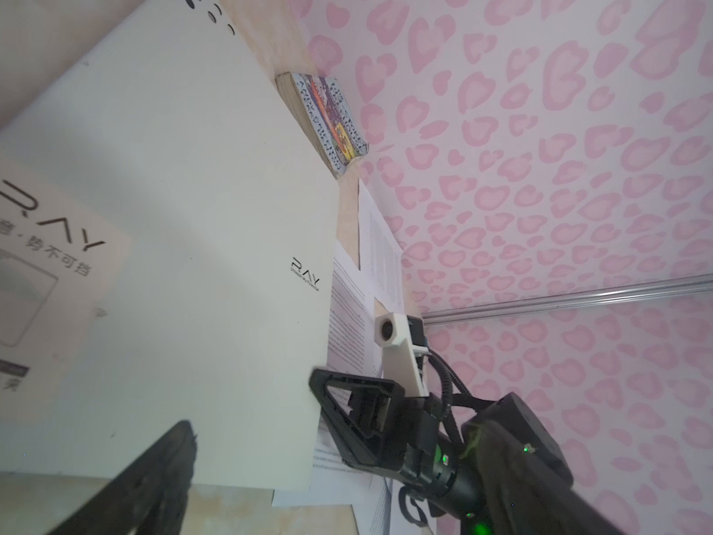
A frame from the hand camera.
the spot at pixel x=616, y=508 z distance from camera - 0.656 meters
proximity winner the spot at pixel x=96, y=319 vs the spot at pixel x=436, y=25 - the spot at pixel x=96, y=319
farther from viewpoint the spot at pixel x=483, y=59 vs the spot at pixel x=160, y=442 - the spot at pixel x=483, y=59
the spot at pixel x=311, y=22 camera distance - 0.474 meters
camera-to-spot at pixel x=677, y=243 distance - 0.768 meters
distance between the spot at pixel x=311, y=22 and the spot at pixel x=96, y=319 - 0.529 meters
